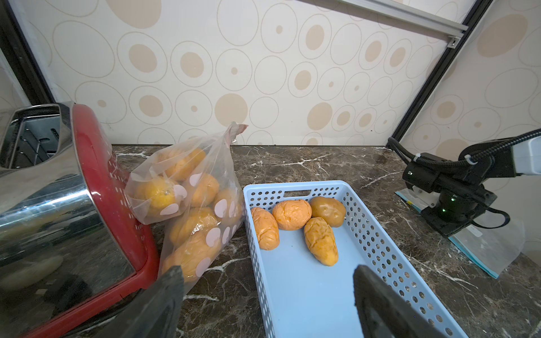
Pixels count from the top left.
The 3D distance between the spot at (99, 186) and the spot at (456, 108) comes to 102.0 centimetres.
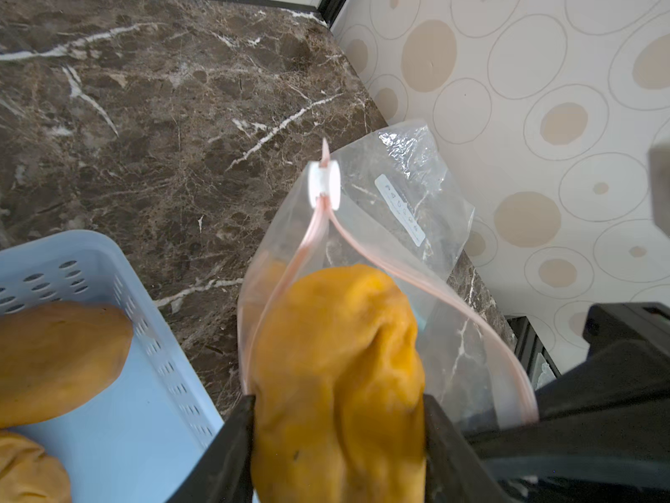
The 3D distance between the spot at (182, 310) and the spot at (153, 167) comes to 13.4 centimetres.
